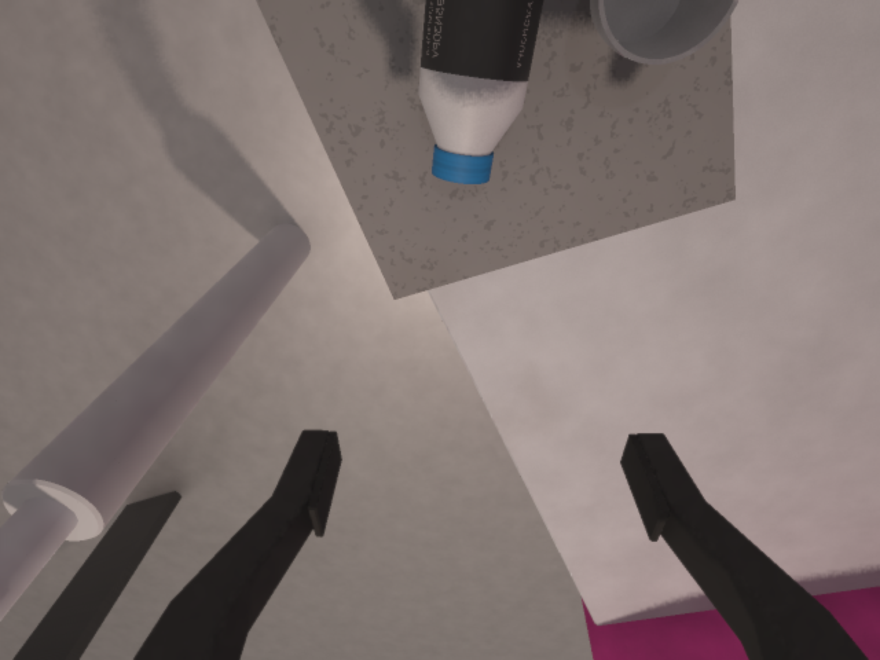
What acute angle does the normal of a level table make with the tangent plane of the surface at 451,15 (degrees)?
~60°.
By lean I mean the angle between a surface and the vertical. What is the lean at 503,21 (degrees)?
~69°.
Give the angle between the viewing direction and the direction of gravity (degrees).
~33°.
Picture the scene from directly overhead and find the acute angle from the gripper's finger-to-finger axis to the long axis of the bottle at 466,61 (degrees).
~83°.
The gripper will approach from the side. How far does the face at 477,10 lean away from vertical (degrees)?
~85°.
